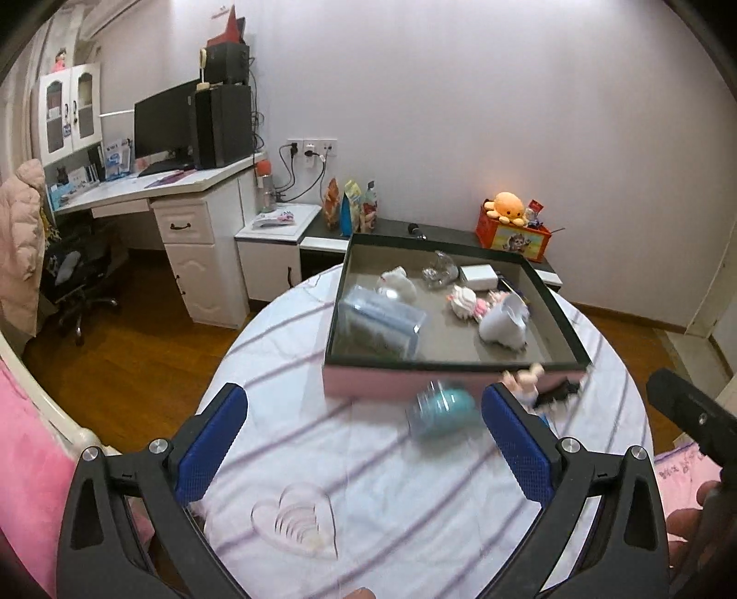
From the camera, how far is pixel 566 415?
24.0 cm

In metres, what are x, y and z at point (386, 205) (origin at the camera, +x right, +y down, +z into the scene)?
(0.125, -0.490, 1.359)

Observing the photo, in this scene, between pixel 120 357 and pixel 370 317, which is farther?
pixel 120 357

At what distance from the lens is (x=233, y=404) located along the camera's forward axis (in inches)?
3.71

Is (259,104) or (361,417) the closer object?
(361,417)

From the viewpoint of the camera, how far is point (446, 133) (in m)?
1.096

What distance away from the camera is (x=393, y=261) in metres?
0.425

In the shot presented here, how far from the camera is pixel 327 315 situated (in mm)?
354

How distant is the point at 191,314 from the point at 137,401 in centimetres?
53.7

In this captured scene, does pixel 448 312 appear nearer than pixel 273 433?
No

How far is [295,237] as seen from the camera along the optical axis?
112.7cm

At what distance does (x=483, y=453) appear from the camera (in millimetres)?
218

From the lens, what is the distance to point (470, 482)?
7.71 inches

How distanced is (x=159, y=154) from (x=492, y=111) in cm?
182.0

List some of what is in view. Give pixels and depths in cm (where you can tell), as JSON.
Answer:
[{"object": "small doll", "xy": [525, 380], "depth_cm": 20.5}, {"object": "white charger block", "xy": [480, 275], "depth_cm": 39.5}, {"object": "white plush", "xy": [396, 281], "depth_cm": 33.4}, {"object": "clear bottle", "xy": [380, 318]}, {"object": "teal clear ball", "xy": [440, 410]}, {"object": "white desk", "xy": [152, 194], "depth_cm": 85.6}]

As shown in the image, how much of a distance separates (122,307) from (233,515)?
6.141 ft

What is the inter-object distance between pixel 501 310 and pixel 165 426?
1197 mm

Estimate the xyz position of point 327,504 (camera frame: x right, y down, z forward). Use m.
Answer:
(-0.026, 0.156, 0.180)
